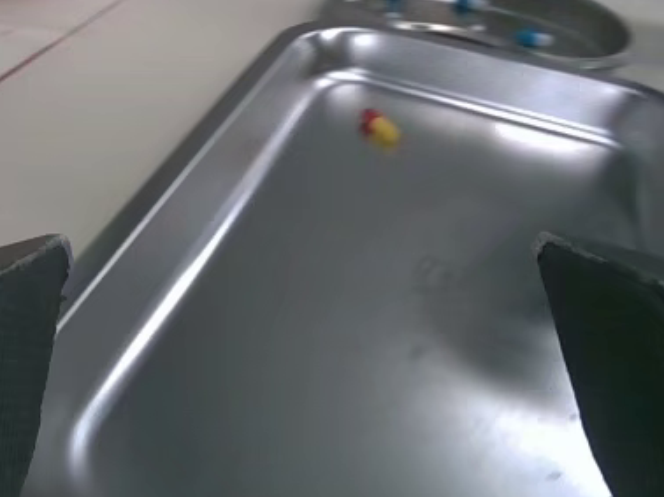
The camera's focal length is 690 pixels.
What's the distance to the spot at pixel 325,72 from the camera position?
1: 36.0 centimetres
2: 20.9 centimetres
1
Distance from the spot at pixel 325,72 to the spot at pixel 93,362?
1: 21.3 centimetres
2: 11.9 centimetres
1
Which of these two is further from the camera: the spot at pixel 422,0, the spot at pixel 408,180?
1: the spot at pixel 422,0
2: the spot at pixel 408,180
1
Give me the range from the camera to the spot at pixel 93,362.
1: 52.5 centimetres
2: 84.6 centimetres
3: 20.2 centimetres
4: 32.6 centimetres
3
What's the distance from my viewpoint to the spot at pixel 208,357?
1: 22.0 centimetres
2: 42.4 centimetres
1
